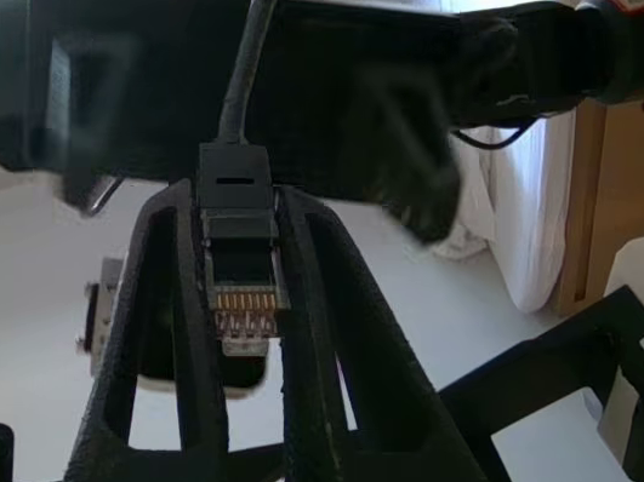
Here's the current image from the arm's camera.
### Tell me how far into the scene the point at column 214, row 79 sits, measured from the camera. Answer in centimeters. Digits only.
19

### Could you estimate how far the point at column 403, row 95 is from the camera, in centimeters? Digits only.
20

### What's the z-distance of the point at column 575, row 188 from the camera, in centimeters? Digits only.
219

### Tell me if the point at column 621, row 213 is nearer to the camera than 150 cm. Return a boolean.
False

